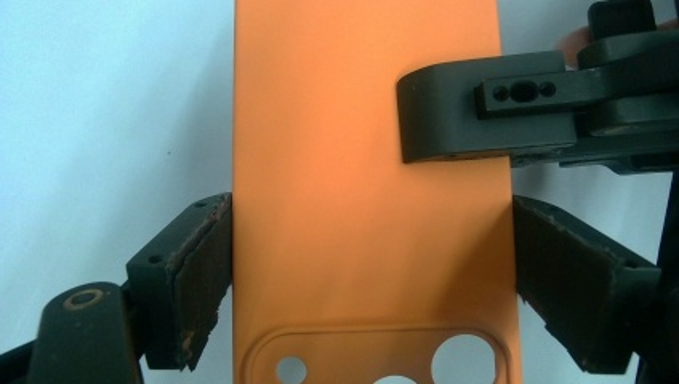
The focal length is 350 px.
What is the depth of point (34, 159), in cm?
16.2
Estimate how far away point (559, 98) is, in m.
0.067
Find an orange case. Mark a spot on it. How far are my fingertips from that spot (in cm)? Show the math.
Where the fingertips would meet: at (369, 215), depth ≈ 11.4 cm
Orange case: at (373, 245), depth ≈ 8.3 cm
Ahead = object depth - fingertip depth = 8.3 - 11.4 = -3.1 cm
Right of the fingertips ≈ -0.1 cm
Down from the fingertips ≈ 0.5 cm
Straight-line distance = √(ahead² + right² + down²) = √((-3.1)² + (-0.1)² + 0.5²) = 3.1 cm
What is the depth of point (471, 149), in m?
0.072
